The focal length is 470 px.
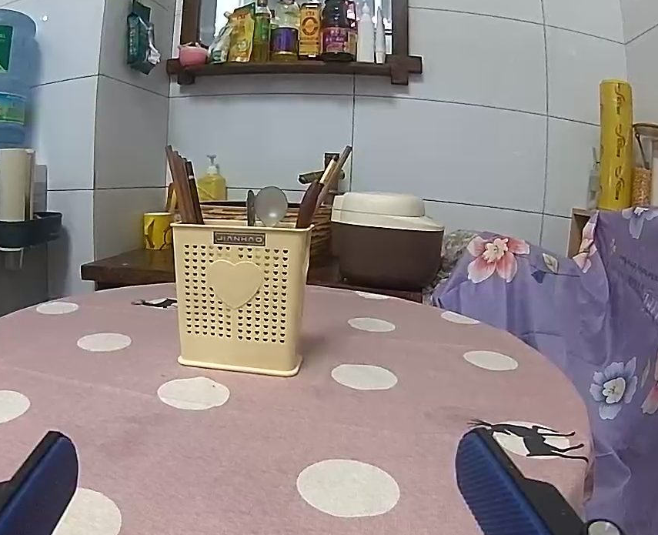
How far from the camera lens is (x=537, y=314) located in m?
0.87

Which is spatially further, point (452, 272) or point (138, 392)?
point (452, 272)

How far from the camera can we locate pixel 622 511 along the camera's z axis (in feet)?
2.08

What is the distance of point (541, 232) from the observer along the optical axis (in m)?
1.36

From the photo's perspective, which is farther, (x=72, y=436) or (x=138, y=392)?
(x=138, y=392)

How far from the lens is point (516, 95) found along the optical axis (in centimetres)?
130.2

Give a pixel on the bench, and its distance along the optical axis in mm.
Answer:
(236, 479), 303 mm

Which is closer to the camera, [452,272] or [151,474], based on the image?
[151,474]

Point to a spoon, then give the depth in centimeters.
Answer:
(268,204), 50.7 centimeters

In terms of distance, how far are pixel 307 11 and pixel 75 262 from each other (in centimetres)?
97.5

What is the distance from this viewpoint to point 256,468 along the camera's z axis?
318 mm

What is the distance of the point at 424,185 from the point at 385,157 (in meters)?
0.14

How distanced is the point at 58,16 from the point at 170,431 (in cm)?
122.4

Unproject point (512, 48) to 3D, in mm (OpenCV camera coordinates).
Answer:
(584, -676, 1276)

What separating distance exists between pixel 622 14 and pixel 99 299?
1719mm

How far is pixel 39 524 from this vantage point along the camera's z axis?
0.248 feet

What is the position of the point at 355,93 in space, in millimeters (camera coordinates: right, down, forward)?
(89, -524, 1365)

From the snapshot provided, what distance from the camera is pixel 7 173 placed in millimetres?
866

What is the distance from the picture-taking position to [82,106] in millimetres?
1053
